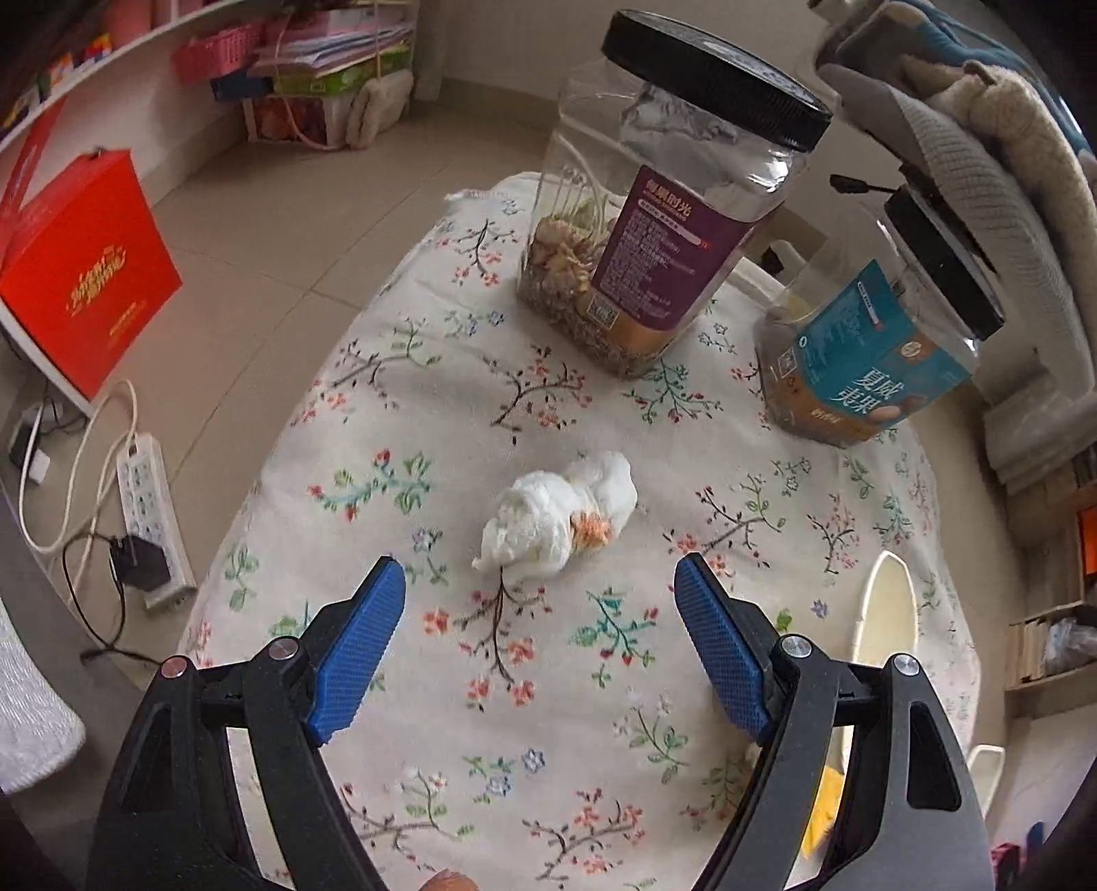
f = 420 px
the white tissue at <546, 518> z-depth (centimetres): 14.0
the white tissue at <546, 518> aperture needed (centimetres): 3.5
